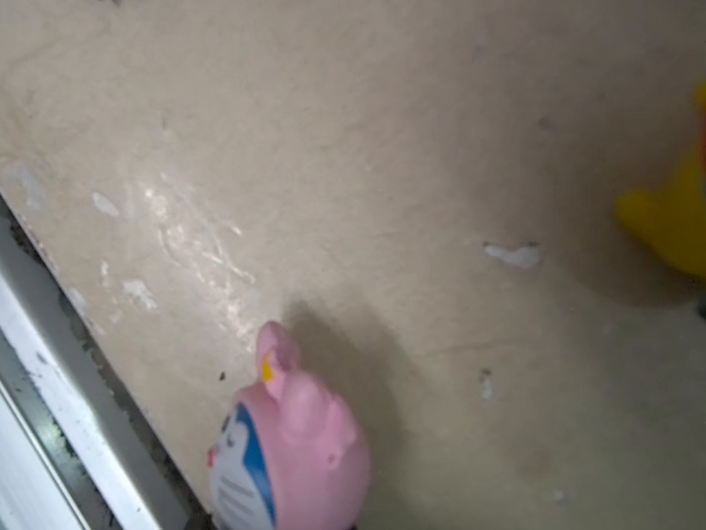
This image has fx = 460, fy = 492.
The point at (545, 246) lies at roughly 94 mm from the camera.
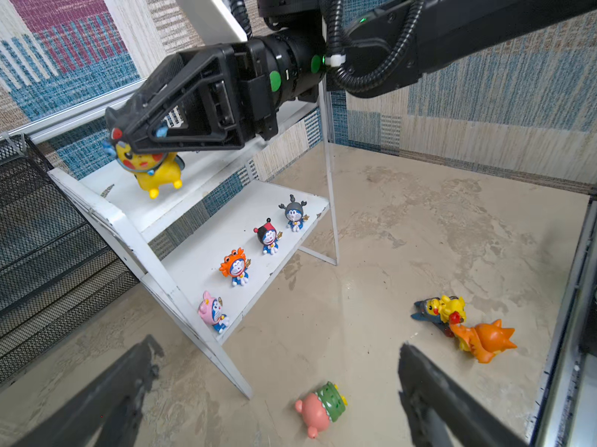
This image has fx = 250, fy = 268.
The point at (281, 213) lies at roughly 453 mm from the camera.
